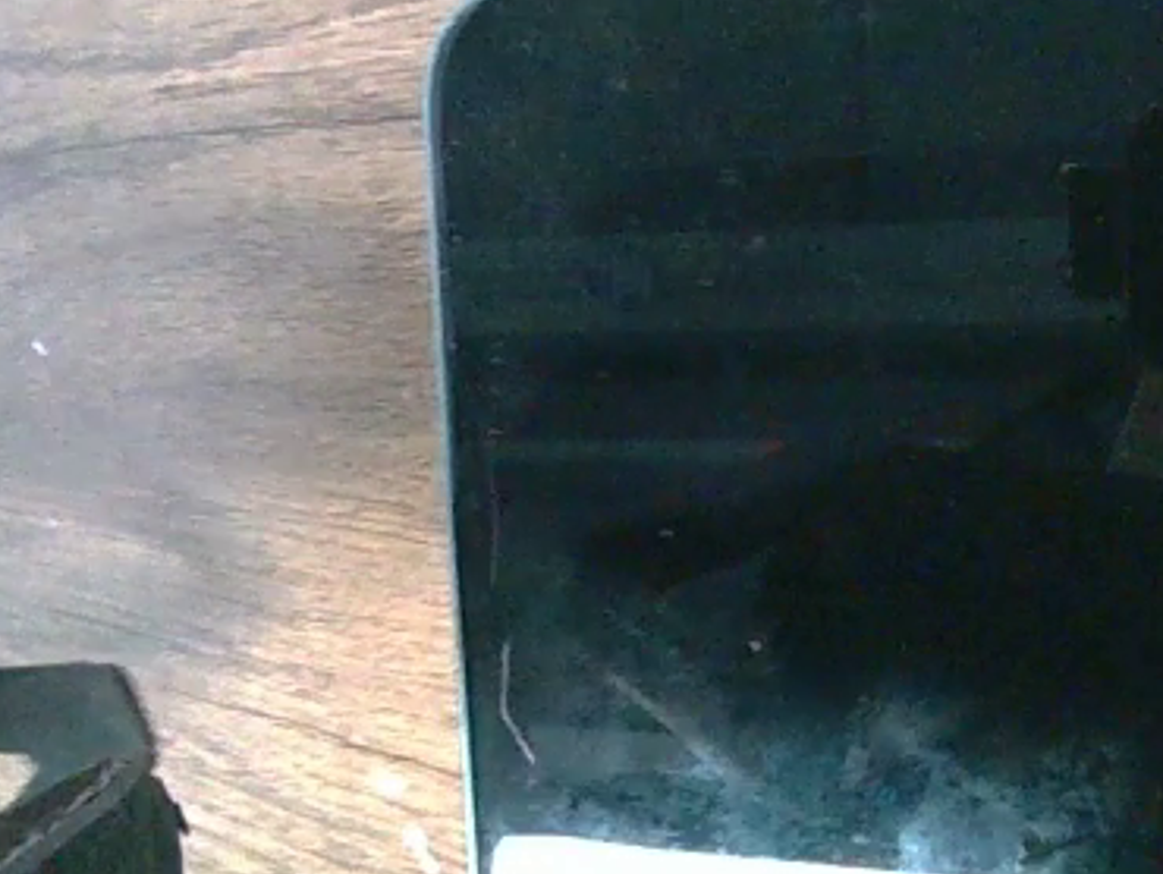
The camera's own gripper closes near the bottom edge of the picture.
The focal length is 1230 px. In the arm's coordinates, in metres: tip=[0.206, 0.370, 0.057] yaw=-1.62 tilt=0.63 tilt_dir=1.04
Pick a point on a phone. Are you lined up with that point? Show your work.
Phone: pixel (825, 438)
Going straight down, the gripper lands at: (802, 748)
Gap right in the picture ≈ 0.002 m
Gap up in the picture ≈ 0.029 m
Picture right, in the arm's axes = (cos(yaw), sin(yaw)) = (cos(-1.62), sin(-1.62)) = (-0.049, -0.999)
Picture up, in the arm's axes = (-sin(yaw), cos(yaw)) = (0.999, -0.049)
Move = gap right × picture right + gap up × picture up = 0.002 × (-0.049, -0.999) + 0.029 × (0.999, -0.049) = (0.029, -0.003) m
New position = tip + move = (0.206, 0.370) + (0.029, -0.003) = (0.235, 0.367) m
Distance to move = √(0.029² + (-0.003)²) = 0.029 m
Lined up (within 0.02 m)? 0.029 ≥ 0.02, so no
